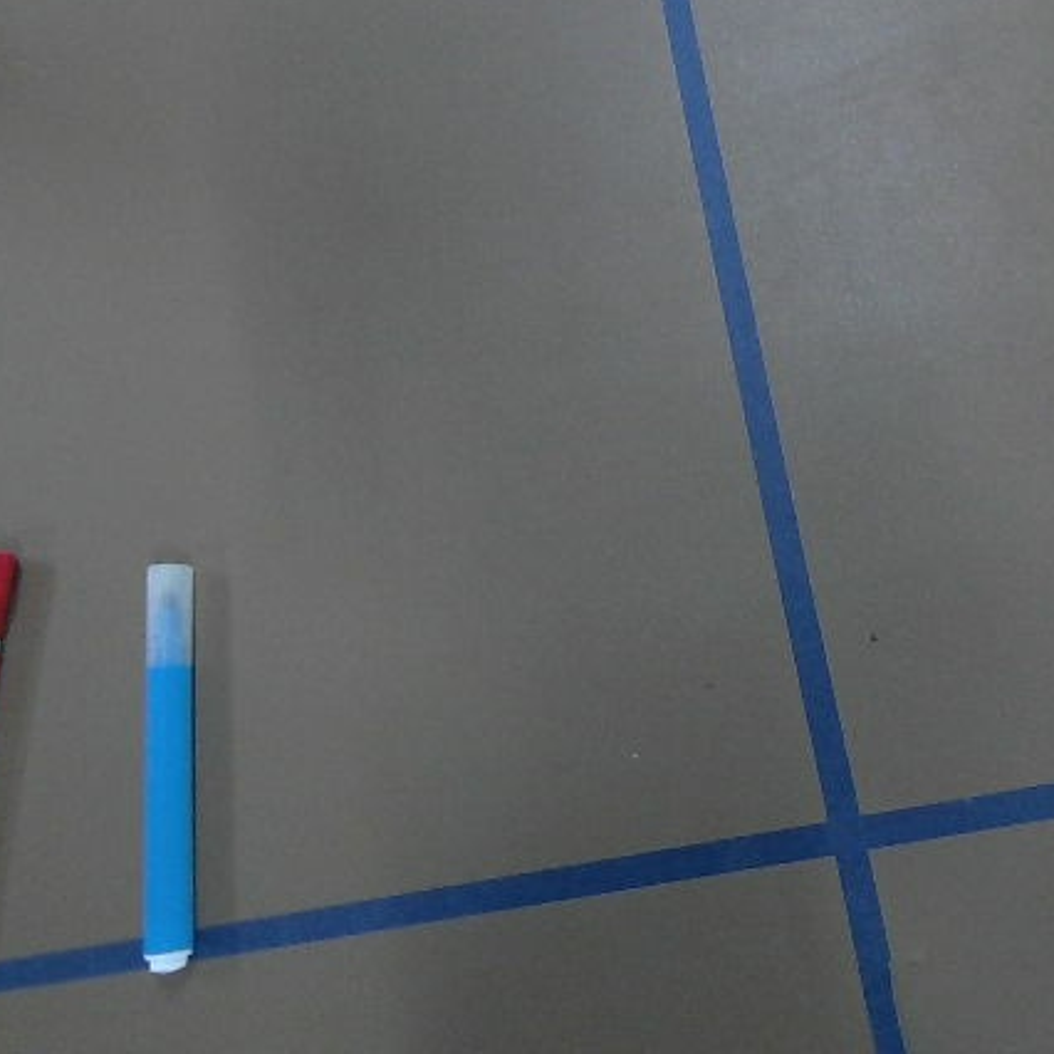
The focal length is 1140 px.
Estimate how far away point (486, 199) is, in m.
0.42
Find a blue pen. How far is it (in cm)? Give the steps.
Position in the image: (169, 582)
Endpoints: (169, 565), (169, 971)
Span in pixels = 971 − 565 = 406 px
True span ≈ 13.4 cm
Depth = focal length × true span ÷ span in pixels = 1140 × 13.4 ÷ 406 = 37.6 cm
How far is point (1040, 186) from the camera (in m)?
0.39
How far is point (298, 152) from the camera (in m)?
0.44
